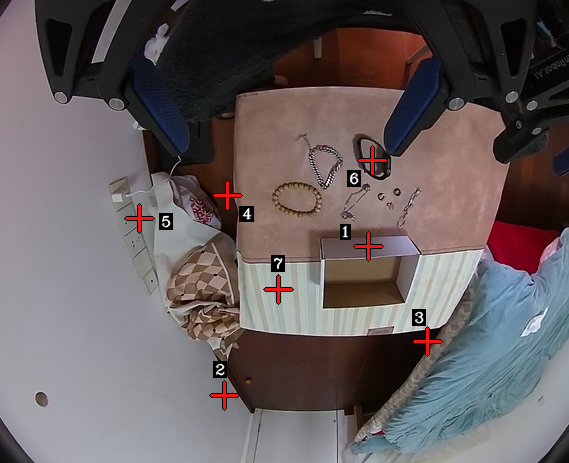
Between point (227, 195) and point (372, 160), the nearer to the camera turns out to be point (372, 160).
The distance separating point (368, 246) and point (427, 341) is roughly 1373 mm.
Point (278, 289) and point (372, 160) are 329 mm apart.
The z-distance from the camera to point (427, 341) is 1229 mm.
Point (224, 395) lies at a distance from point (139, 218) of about 1405 mm.
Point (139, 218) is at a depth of 727 mm.
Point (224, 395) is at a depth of 1357 mm.
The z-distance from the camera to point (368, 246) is 392 mm.
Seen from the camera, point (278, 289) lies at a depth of 505 mm.
